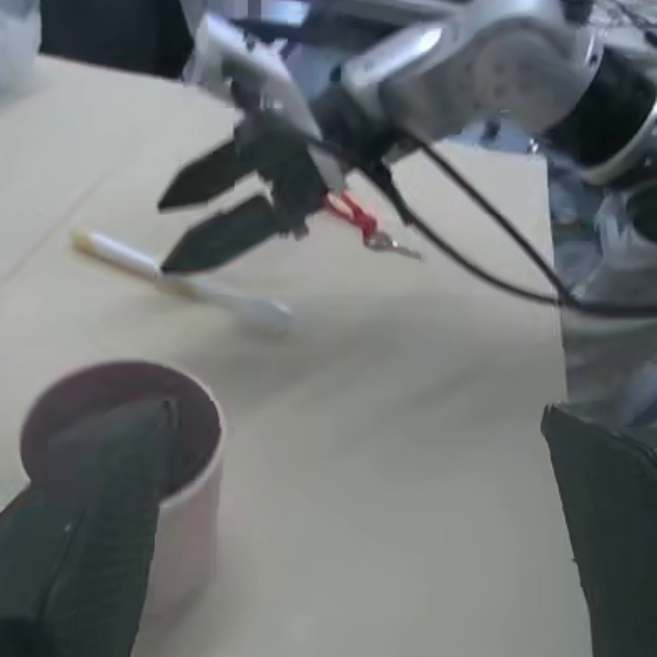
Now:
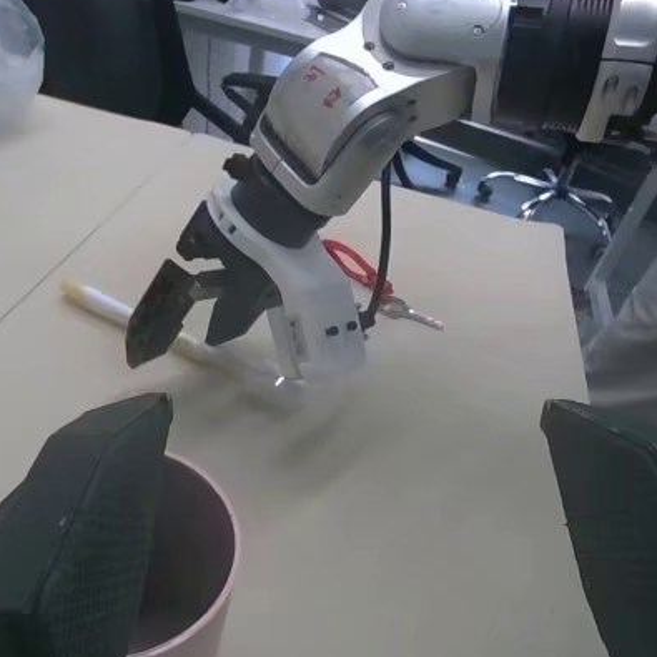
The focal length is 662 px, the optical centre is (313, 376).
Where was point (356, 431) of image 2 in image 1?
[342, 353]
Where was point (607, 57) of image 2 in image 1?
moved
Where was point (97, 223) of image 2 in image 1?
[101, 177]
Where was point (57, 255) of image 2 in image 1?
[66, 208]
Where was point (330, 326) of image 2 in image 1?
moved
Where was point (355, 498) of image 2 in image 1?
[339, 409]
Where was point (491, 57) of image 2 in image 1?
moved
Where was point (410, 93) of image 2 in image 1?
moved
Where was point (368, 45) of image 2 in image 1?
moved
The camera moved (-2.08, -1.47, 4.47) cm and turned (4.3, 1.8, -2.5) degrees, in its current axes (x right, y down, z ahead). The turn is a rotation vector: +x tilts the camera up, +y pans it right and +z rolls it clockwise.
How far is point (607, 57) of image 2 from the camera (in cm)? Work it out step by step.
Match in image 1: it moved, so can't triangulate
Estimated depth: about 26.7 cm
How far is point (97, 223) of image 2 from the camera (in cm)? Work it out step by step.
Match in image 1: (101, 177)
Lens distortion: small
With the camera's turn undone = (101, 177) rotated by (-4.3, -1.8, 2.5) degrees = (90, 219)
Disparity in x = 90 - 97 = -7 px, too small to triangulate
Estimated depth: about 53.2 cm
